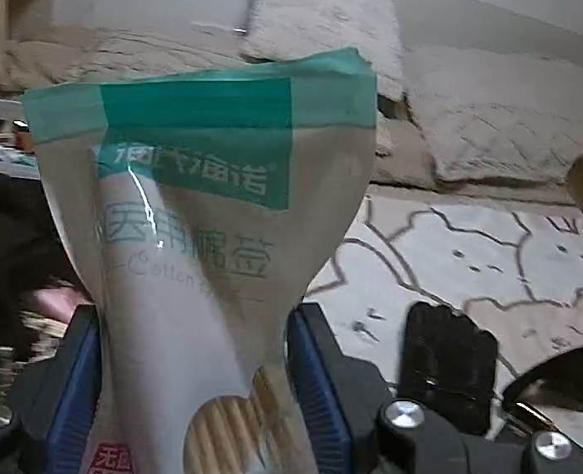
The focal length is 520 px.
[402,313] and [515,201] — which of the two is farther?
[515,201]

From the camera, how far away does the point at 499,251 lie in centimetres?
87.4

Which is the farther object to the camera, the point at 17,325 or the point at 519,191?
the point at 519,191

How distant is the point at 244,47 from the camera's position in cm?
107.0

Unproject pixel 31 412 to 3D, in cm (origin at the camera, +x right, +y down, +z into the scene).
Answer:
(-4.3, 3.1, 7.7)

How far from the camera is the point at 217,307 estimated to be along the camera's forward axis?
0.120 metres

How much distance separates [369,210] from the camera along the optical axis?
36.01 inches

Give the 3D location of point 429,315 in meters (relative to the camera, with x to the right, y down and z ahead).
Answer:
(0.173, 0.098, 0.620)

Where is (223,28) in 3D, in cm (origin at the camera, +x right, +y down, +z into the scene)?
(-17.1, -55.9, 129.8)

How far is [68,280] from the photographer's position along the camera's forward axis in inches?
13.20

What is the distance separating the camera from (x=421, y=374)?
53.2 centimetres

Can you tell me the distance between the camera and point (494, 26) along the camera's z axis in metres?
1.380

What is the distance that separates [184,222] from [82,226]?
0.084ft

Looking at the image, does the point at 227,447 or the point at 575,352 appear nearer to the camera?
the point at 227,447

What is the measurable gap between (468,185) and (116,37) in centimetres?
83.3

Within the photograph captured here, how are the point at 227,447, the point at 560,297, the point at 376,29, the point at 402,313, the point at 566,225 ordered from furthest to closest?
the point at 376,29, the point at 566,225, the point at 560,297, the point at 402,313, the point at 227,447

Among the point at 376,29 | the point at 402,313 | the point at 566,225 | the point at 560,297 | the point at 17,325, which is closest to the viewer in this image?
the point at 17,325

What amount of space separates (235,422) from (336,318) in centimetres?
54.1

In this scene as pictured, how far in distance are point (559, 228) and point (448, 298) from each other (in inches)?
17.90

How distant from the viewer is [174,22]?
1.274m

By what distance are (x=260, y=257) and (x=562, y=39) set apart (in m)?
1.703

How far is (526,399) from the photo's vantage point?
552 mm

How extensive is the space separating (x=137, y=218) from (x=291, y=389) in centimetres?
5.4
